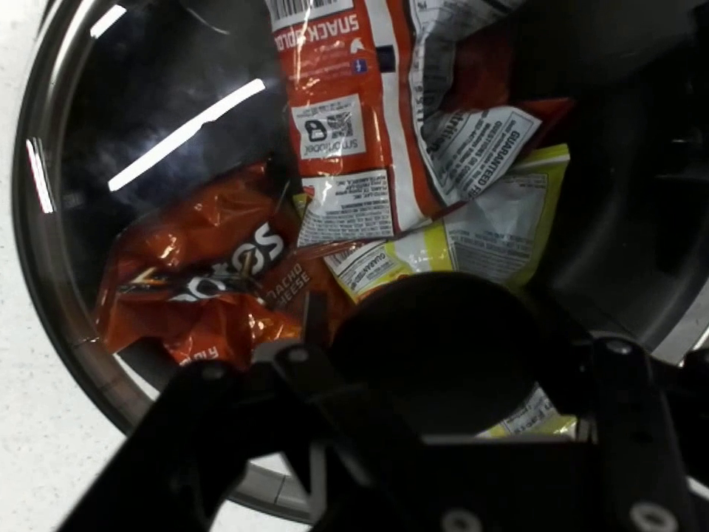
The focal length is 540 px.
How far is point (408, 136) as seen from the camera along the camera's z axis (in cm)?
20.9

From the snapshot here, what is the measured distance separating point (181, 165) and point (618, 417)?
0.759 ft

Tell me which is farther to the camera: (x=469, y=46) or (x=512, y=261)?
(x=512, y=261)

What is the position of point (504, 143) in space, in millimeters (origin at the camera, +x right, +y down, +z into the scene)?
(57, -47, 211)

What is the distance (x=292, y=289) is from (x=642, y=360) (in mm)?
177

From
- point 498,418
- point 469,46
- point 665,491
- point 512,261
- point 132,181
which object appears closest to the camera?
point 665,491

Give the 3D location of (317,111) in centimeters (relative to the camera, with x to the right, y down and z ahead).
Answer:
(-1.5, -6.4, 22.2)

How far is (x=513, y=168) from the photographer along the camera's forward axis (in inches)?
9.02

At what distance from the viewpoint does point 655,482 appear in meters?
0.077

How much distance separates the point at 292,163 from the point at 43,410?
244 mm

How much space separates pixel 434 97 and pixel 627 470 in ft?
0.524

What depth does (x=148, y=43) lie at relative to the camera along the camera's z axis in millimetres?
239

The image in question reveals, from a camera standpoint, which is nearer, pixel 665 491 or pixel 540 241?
pixel 665 491

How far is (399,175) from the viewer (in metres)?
0.218

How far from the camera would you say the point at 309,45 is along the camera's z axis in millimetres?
212

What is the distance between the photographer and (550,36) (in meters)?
0.241

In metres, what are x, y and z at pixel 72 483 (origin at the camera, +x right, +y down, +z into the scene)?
(-0.204, 0.157, 0.382)

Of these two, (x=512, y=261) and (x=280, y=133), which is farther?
(x=280, y=133)

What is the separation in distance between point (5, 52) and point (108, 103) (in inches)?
2.36

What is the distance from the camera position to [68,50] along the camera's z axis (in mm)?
172

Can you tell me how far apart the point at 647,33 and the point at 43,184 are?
0.248 m

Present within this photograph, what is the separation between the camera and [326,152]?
0.226 metres

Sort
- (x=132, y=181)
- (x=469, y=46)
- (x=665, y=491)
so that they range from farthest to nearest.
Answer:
(x=132, y=181) → (x=469, y=46) → (x=665, y=491)
